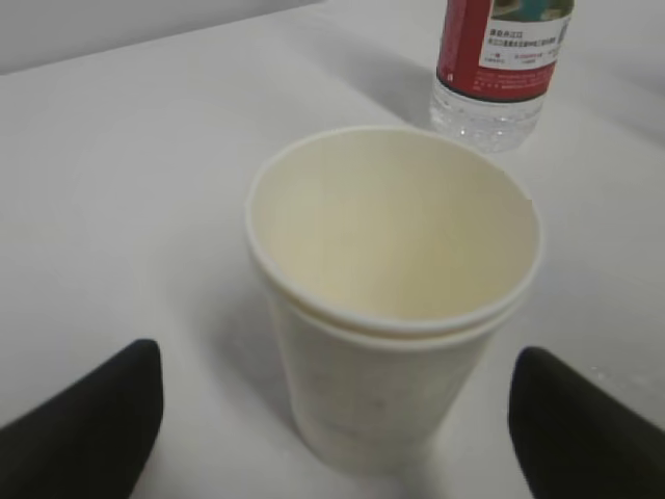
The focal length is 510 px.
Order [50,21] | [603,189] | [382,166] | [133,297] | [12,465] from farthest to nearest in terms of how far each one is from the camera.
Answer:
[50,21], [603,189], [133,297], [382,166], [12,465]

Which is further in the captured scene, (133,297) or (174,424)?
(133,297)

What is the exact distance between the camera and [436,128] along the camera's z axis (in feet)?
1.003

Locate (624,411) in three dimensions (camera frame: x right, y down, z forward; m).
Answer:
(0.052, 0.032, 0.092)

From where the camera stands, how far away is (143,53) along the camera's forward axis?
39.3 cm

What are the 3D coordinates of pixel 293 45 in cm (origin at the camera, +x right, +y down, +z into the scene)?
(-3.1, -15.0, 41.2)

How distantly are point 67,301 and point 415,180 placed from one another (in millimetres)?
145

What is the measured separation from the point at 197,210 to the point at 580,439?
0.198 meters

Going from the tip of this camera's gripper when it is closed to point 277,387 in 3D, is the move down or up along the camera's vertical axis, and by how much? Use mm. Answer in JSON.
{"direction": "down", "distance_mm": 22}

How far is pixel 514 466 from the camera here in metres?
0.158

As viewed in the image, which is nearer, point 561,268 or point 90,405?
point 90,405

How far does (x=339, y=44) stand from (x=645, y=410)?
1.107ft

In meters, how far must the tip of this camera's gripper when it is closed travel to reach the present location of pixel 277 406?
0.060

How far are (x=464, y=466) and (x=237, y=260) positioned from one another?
0.396 ft

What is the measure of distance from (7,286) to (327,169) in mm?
148

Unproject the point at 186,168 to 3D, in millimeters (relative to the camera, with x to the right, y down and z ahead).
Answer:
(-79, -34, 276)

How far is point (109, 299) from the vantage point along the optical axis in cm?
20.5

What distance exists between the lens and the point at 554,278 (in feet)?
0.722

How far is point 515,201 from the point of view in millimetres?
135

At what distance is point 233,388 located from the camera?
176 mm

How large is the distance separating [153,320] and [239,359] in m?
0.039

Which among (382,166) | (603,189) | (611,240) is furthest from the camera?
(603,189)

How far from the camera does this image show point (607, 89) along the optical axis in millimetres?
362

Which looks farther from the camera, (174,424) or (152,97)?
(152,97)

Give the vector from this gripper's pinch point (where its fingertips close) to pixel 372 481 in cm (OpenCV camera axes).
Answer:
(1.0, 4.2, 3.3)

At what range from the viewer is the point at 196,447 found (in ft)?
0.525

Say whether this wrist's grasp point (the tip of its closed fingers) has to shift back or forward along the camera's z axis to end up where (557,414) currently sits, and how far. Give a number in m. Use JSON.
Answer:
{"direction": "back", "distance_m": 0.021}
